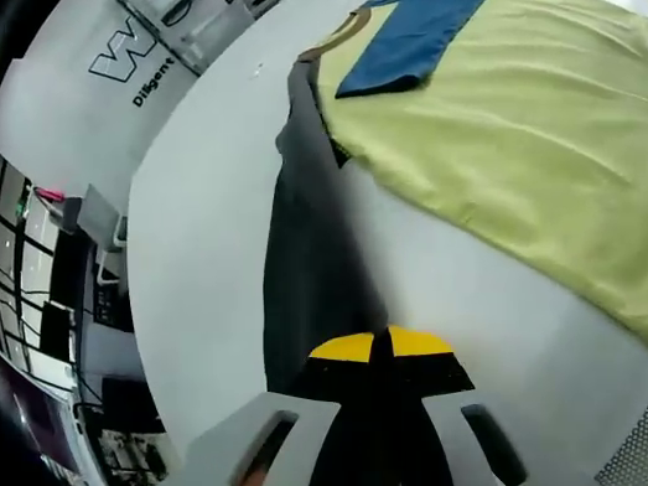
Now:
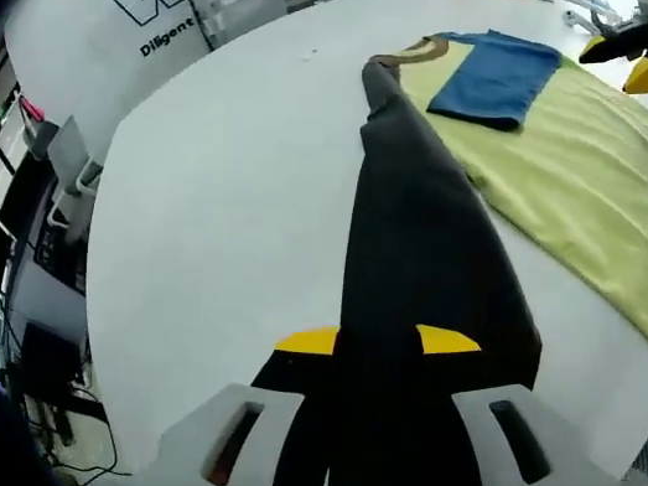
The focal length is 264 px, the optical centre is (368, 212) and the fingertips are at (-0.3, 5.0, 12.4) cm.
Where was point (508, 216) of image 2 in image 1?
[395, 190]
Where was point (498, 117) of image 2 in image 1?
[398, 77]
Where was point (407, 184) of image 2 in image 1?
[292, 186]
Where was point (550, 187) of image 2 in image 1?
[460, 140]
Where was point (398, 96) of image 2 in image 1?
[296, 96]
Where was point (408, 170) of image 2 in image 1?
[291, 172]
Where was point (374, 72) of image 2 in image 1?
[291, 74]
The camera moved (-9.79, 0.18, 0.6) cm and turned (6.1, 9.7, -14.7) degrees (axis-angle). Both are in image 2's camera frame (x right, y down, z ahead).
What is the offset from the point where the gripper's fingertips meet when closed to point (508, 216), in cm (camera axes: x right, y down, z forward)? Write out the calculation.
In image 1: (395, 190)
Lens distortion: too large to triangulate
Depth by eye: about 15.1 cm
Right of the camera: about 8.9 cm
Down from the camera: about 0.2 cm
From the fingertips = (right, down, depth) - fingertips = (8.9, 0.2, 15.1) - (-0.3, 5.0, 12.4) = (9.2, -4.8, 2.7) cm
Would closing now pinch that exact spot? no
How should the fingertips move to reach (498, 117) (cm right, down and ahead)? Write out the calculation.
In image 1: (398, 77)
Lens distortion: too large to triangulate
Depth by eye: about 19.4 cm
Right of the camera: about 11.1 cm
Down from the camera: about -8.1 cm
From the fingertips = (right, down, depth) - fingertips = (11.1, -8.1, 19.4) - (-0.3, 5.0, 12.4) = (11.4, -13.1, 7.0) cm
Would closing now pinch that exact spot? no
